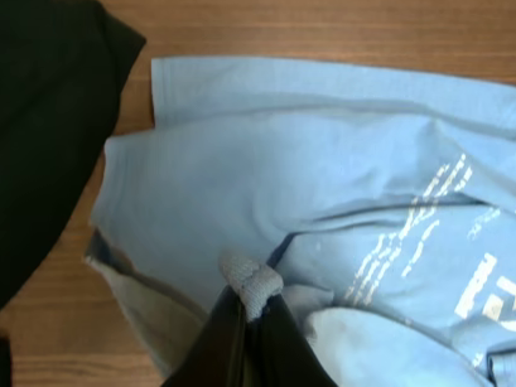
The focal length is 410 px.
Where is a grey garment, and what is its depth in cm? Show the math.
Pixel: (458, 197)
Edges: (371, 312), (405, 72)
Apparent size = √((405 − 371)² + (312 − 72)²) = 242 px
Real size ≈ 19.7 cm
Distance = focal length × real size ÷ apparent size = 410 × 19.7 ÷ 242 = 33.4 cm
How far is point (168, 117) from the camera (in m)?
0.315
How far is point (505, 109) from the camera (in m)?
0.341
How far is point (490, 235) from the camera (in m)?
0.338
